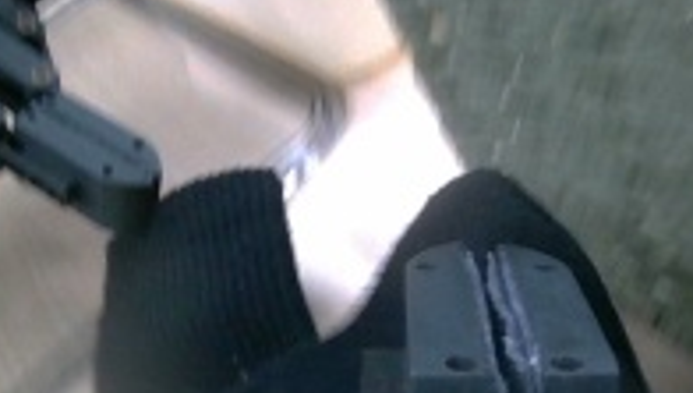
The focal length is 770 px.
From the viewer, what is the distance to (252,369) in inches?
7.96

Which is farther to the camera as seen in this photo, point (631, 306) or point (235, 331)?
point (235, 331)

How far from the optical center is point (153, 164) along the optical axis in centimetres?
22.1

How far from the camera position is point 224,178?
8.92 inches

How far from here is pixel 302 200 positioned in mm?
273

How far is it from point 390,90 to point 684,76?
18.7 cm

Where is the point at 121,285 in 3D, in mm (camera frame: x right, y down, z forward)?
(-63, 26, 223)

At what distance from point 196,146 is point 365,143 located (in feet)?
0.28

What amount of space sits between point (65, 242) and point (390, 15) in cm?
20.5

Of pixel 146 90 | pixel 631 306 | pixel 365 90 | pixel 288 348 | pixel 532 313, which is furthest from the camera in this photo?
pixel 146 90

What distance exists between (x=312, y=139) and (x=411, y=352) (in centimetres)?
21.5

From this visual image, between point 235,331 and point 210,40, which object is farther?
point 210,40

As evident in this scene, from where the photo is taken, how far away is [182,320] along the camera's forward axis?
21.0 centimetres

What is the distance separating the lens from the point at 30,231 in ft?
1.13

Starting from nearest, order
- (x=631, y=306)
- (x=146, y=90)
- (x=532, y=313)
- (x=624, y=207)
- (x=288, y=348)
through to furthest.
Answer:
(x=532, y=313) < (x=624, y=207) < (x=631, y=306) < (x=288, y=348) < (x=146, y=90)

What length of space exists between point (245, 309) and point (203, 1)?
0.748ft

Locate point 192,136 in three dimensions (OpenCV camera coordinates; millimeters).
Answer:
(-64, -25, 335)

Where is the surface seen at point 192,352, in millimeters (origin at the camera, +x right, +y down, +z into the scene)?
(-41, 42, 208)

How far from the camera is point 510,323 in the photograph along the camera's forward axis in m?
0.09

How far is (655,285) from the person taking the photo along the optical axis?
0.16 m

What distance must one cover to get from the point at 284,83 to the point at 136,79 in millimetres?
104

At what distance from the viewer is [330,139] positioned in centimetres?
28.6
